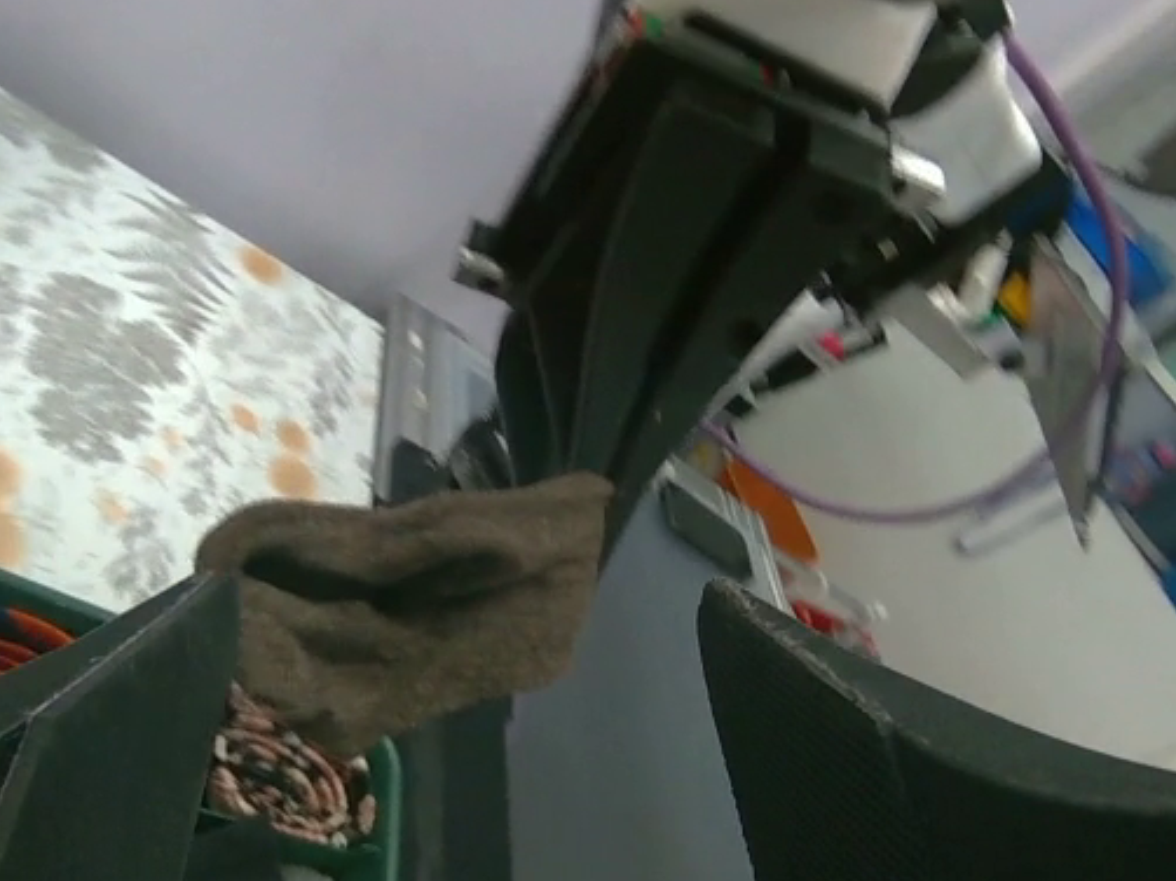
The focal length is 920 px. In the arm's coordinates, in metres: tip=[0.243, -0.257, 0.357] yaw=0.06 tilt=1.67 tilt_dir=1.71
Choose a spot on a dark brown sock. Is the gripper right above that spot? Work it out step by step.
Dark brown sock: pixel (390, 619)
Spot straight below the gripper: (311, 710)
Offset right in the picture ≈ 0.007 m
Offset up in the picture ≈ 0.017 m
Picture right, in the arm's axes = (cos(yaw), sin(yaw)) = (cos(0.06), sin(0.06)) = (0.998, 0.060)
Picture up, in the arm's axes = (-sin(yaw), cos(yaw)) = (-0.060, 0.998)
Move = offset right · picture right + offset up · picture up = 0.007 · (0.998, 0.060) + 0.017 · (-0.060, 0.998) = (0.006, 0.017) m
Goal = tip + move = (0.243, -0.257) + (0.006, 0.017) = (0.249, -0.240) m
Length of the move = √(0.006² + 0.017²) = 0.018 m
Lined up (within 0.02 m)? 0.018 < 0.02, so yes
